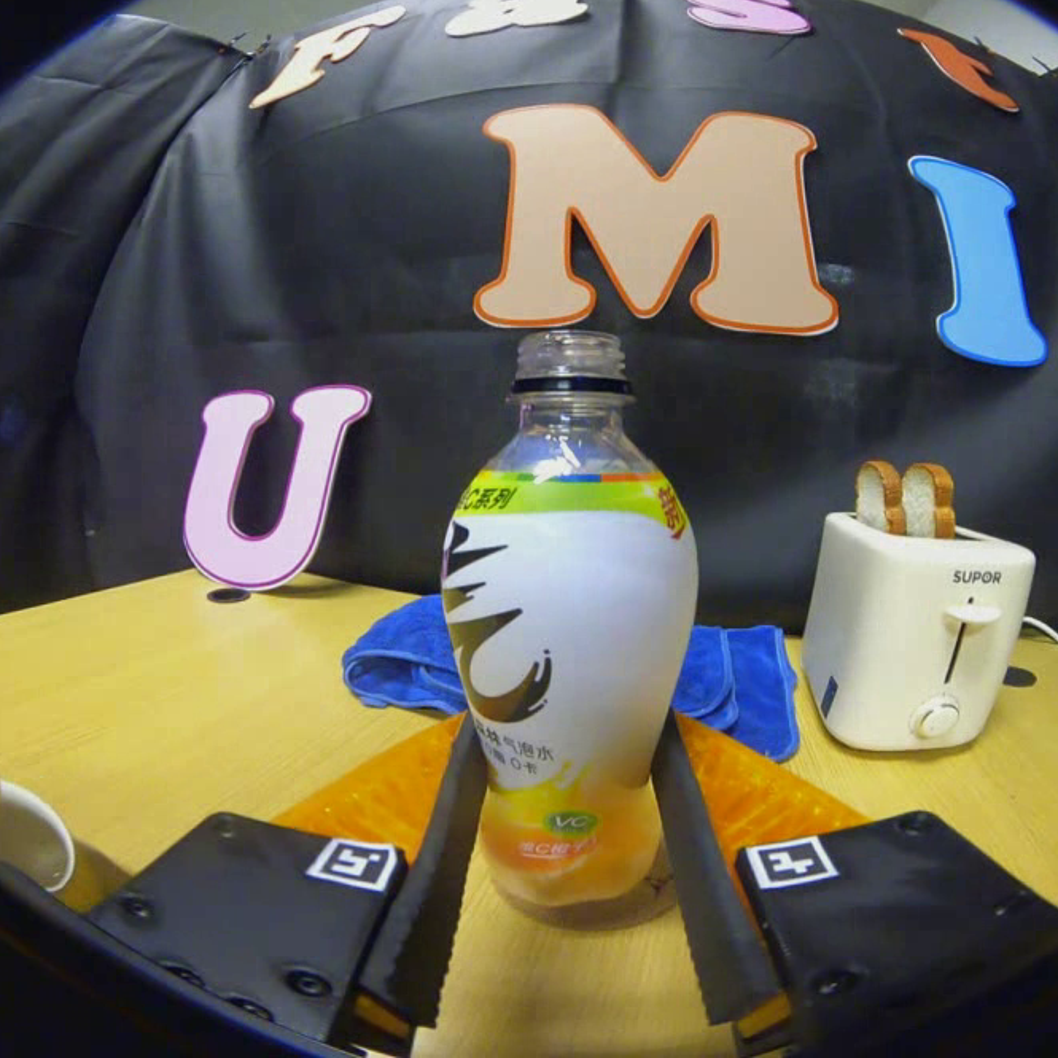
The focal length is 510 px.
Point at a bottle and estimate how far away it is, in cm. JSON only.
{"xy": [570, 575], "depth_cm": 9.6}
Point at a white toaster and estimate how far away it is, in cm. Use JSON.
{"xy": [917, 606], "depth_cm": 24.6}
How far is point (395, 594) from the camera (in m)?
0.593
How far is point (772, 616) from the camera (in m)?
0.497
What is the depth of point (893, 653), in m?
0.255
